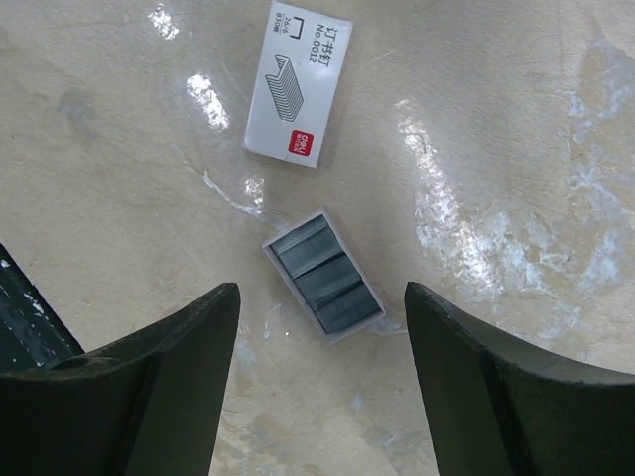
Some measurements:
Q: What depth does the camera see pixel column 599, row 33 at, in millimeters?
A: Around 148 mm.
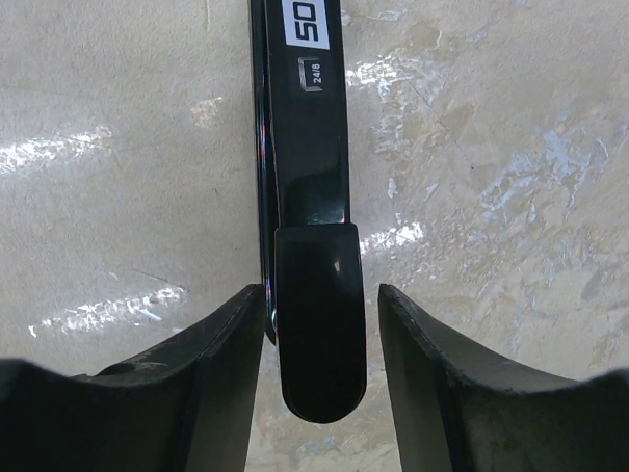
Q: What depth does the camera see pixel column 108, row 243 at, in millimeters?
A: Around 172 mm.
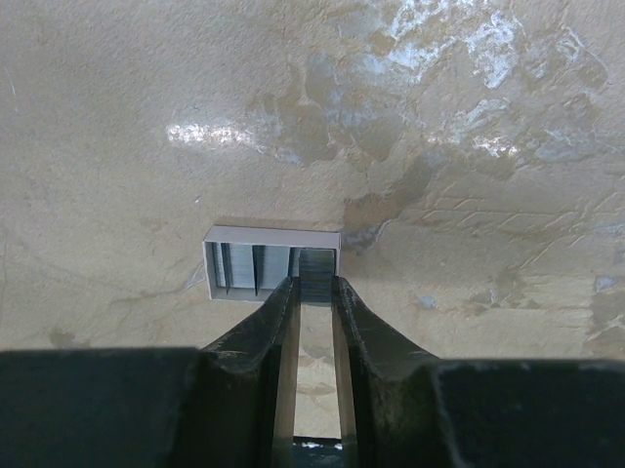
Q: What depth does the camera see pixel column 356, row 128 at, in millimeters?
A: Around 138 mm.
